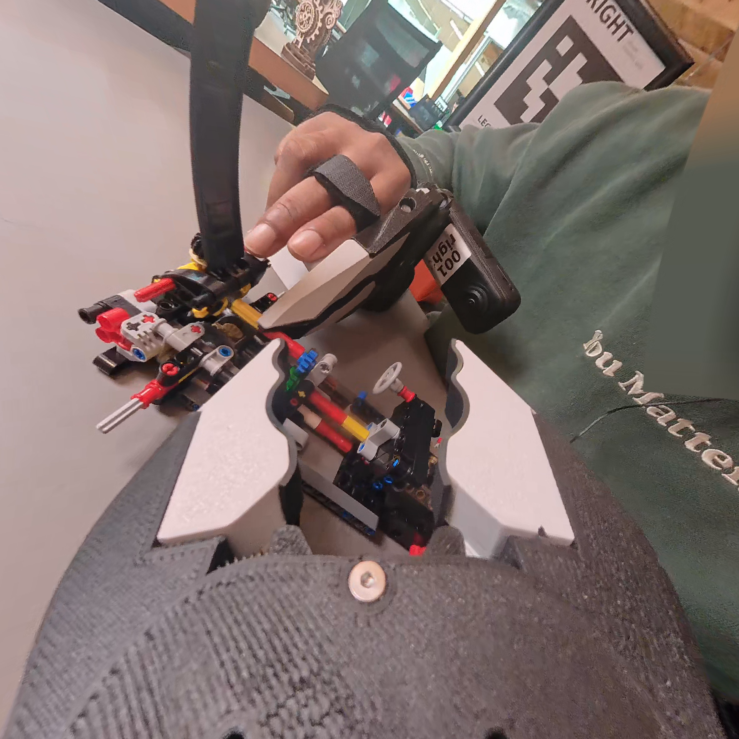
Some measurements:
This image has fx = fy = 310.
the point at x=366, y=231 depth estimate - 16.2 cm.
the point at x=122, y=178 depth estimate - 20.7 cm.
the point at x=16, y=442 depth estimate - 10.6 cm.
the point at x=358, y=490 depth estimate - 16.6 cm.
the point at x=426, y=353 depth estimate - 33.7 cm.
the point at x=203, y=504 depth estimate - 6.5 cm.
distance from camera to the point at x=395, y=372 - 17.2 cm.
